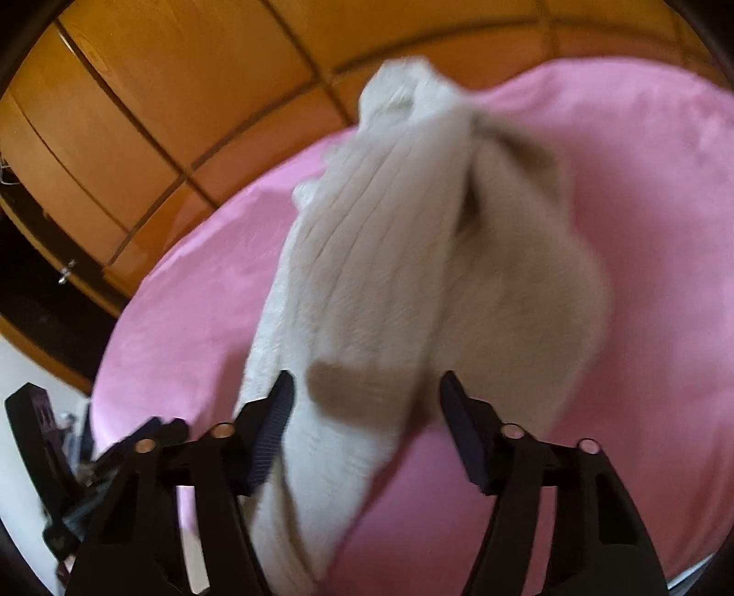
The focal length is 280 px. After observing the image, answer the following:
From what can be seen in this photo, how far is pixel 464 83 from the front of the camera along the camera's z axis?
1.093 feet

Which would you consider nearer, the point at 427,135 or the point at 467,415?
the point at 467,415

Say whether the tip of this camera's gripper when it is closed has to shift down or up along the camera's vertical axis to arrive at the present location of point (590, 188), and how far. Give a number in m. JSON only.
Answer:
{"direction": "up", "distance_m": 0.146}

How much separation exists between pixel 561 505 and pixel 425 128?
1.121 feet

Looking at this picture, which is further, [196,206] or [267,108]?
[196,206]

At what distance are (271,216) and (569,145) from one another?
1.372ft

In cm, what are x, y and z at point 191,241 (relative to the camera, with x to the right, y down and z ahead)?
(-38.6, -14.2, 53.0)

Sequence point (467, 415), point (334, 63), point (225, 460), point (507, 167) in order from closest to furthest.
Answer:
point (225, 460) < point (467, 415) < point (507, 167) < point (334, 63)

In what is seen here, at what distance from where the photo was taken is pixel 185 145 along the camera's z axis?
0.437 m

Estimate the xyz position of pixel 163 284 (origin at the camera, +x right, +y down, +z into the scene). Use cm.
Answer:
(-44.5, -4.6, 50.6)

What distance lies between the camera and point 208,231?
50.6cm

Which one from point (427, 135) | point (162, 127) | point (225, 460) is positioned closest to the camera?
point (225, 460)

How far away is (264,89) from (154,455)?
1.725 ft

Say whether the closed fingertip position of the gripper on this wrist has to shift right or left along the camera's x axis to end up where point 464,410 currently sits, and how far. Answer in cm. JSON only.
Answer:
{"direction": "right", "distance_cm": 3.3}

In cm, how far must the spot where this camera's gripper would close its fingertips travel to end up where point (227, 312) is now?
29.2

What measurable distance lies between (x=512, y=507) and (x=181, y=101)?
0.660 m

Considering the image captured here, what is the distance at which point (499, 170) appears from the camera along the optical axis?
20.4cm

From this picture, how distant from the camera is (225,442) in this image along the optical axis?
7.1 cm

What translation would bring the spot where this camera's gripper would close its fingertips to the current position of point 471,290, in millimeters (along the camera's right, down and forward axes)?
(69, -47, 55)

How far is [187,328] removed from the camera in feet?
1.237

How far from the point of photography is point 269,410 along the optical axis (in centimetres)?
9.3

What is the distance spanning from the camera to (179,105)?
35.5 cm

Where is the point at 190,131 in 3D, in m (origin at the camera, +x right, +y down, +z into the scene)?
(-0.357, -0.354, 0.412)

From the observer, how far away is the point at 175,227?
2.086 ft

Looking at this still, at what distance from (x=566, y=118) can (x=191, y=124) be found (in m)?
0.633

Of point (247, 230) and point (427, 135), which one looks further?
point (247, 230)

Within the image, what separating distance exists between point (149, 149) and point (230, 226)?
32.1cm
